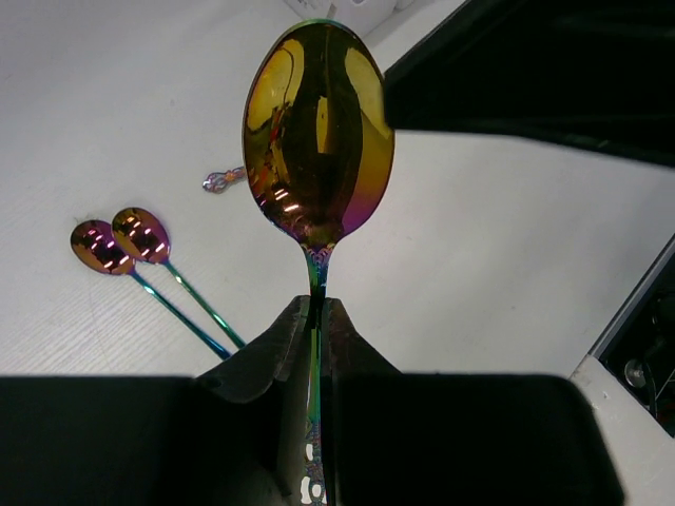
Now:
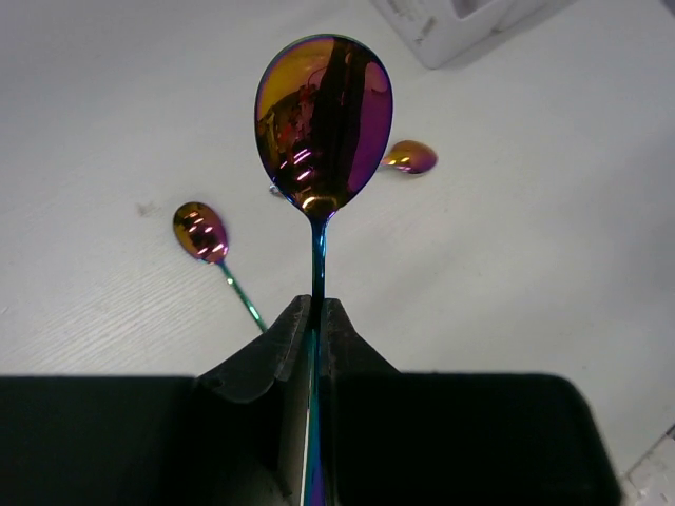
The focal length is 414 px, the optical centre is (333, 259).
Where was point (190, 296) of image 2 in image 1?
[140, 298]
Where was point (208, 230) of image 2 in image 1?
[147, 232]
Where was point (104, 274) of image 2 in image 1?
[52, 289]
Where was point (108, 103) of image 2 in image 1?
[27, 122]
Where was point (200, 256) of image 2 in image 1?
[144, 258]
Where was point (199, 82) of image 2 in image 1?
[118, 91]
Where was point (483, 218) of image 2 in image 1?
[407, 187]
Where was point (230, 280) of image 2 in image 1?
[178, 278]
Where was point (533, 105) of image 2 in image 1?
hidden
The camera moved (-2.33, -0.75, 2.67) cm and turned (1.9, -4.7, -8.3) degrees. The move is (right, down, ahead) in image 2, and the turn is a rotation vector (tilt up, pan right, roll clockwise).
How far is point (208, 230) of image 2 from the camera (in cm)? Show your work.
Match in image 1: (147, 232)
Lens distortion: small
With the camera's turn undone = (147, 232) rotated by (-1.9, 4.7, 8.3) degrees = (191, 223)
Shift in x = 191 - 208 = -17 px
Pixels from centre = 191 - 333 = -142 px
Depth = (focal length * move right - pixels from centre * move ahead) / shift = (414 * (-2.33) - (-142) * 2.67) / (-17) = (-964.62 - (-379.14)) / (-17) = -585.48 / (-17) = 34.4 cm
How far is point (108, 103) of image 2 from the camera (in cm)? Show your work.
Match in image 1: (27, 122)
Lens distortion: small
With the camera's turn undone = (27, 122) rotated by (-1.9, 4.7, 8.3) degrees = (100, 106)
Shift in x = 100 - 108 = -8 px, too small to triangulate
Depth ≈ 36.8 cm
